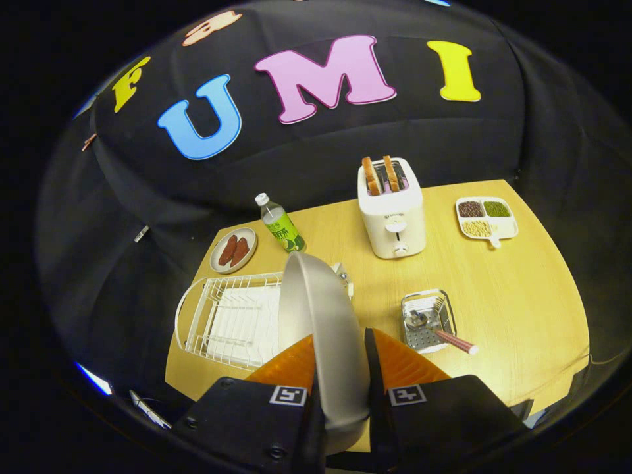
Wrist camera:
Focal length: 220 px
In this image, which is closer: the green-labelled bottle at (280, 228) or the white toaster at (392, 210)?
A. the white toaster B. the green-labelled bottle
A
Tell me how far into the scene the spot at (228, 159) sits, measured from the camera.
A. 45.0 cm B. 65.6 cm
B
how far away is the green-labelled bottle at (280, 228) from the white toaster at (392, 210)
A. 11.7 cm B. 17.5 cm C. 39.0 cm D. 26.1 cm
D
